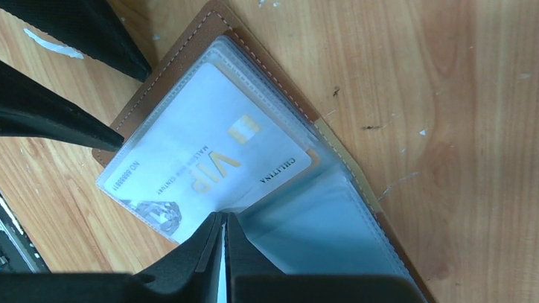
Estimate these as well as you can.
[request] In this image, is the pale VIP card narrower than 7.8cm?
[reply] yes
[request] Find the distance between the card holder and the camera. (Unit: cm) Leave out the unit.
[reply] 13.1
